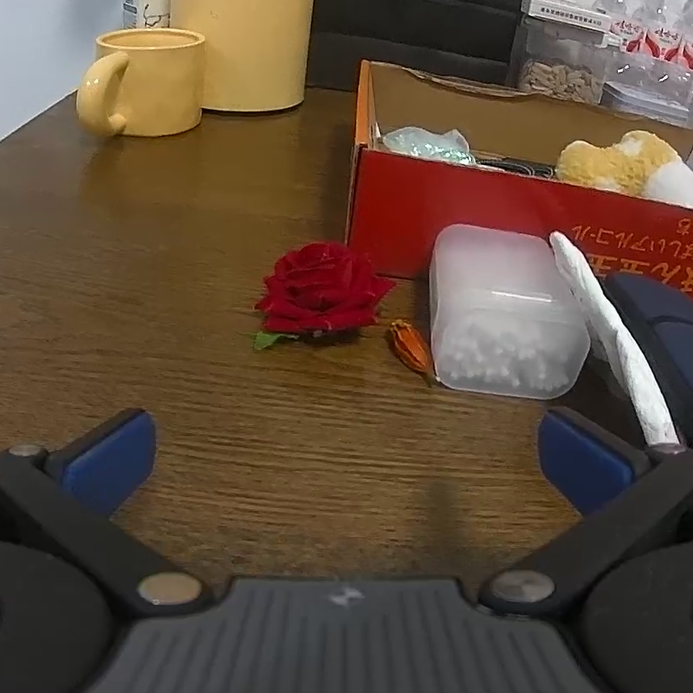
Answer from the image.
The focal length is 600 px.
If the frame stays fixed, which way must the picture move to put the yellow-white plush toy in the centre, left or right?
left
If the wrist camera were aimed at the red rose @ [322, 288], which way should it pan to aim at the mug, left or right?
left
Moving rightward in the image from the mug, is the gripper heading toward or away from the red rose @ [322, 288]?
toward
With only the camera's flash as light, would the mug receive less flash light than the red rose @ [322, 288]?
yes
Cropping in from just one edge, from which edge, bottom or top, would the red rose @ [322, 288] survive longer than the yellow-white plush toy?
top
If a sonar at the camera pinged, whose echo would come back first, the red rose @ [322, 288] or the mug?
the red rose
